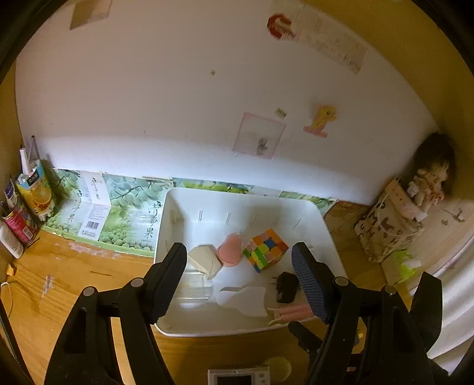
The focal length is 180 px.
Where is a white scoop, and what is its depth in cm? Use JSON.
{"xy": [246, 299], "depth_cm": 26.9}
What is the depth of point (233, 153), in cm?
29.4
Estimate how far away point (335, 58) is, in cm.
18.2
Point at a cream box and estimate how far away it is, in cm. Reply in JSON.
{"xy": [204, 261], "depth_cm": 29.5}
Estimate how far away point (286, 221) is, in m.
0.418
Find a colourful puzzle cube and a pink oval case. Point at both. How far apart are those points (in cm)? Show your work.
Colourful puzzle cube: at (266, 249), depth ≈ 30.5 cm
Pink oval case: at (230, 252), depth ≈ 32.8 cm
Gap across the image ≈ 6.5 cm
Depth gap = 32.8 − 30.5 = 2.3 cm
Distance = √(gap across the image² + depth gap²) = √(6.5² + 2.3²) = 6.9 cm
